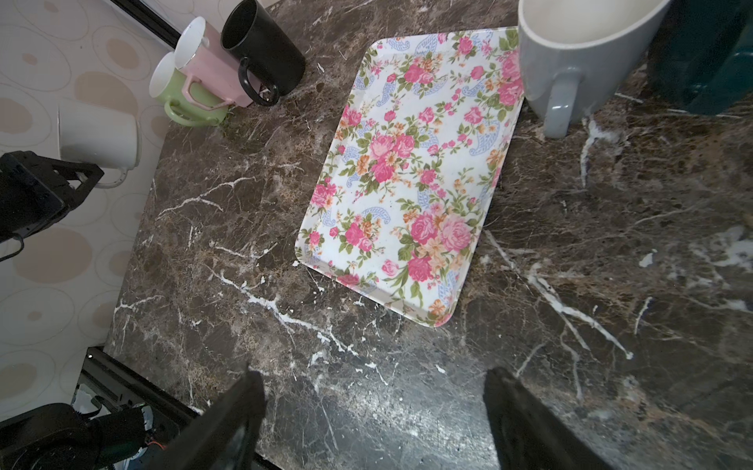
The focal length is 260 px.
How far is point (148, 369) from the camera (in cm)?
46.0
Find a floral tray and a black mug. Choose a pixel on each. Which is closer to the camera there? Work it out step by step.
Floral tray: pixel (393, 221), depth ≈ 29.8 cm
Black mug: pixel (255, 40), depth ≈ 36.6 cm
Comparison: 29.8 < 36.6
Answer: floral tray
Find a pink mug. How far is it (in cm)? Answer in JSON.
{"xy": [208, 64], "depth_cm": 40.1}
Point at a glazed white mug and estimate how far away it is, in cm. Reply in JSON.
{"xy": [605, 47], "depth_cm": 15.2}
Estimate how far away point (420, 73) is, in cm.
32.6
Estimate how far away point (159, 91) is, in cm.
45.1
